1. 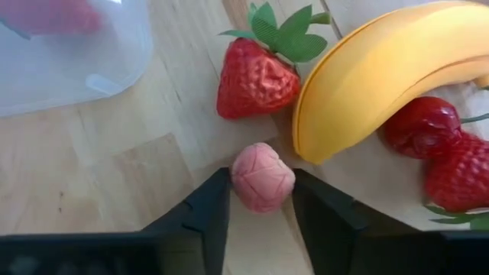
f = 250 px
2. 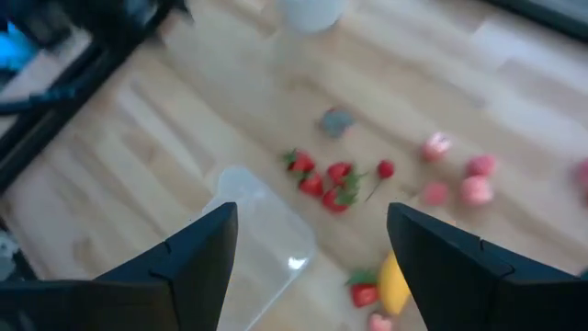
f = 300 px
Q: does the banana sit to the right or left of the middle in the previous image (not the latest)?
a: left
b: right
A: b
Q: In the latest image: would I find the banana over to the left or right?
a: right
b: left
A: a
